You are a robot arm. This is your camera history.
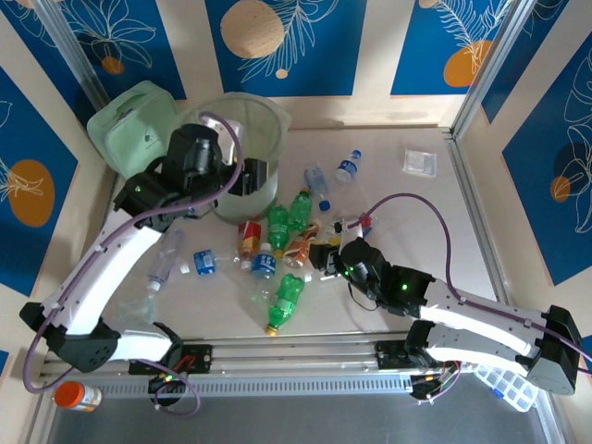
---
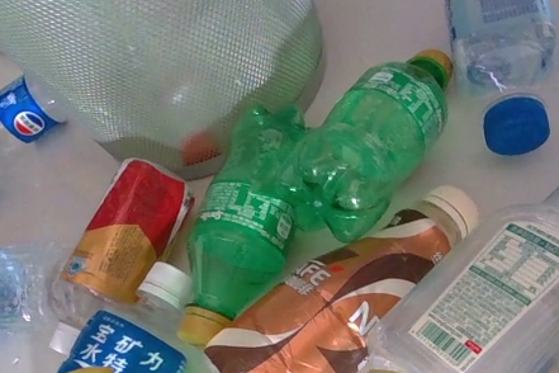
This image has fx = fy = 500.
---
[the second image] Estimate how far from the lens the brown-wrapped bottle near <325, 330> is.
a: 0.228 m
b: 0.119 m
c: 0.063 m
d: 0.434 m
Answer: a
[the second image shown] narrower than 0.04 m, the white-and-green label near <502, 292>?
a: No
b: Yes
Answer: b
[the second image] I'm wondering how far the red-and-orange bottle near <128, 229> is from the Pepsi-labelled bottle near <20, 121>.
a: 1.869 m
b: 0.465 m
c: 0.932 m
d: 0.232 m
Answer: d
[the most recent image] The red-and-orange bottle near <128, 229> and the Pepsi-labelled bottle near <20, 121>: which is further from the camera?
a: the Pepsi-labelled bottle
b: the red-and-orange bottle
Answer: a
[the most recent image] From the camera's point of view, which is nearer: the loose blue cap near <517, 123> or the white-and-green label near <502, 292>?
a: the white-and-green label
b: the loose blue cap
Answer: a
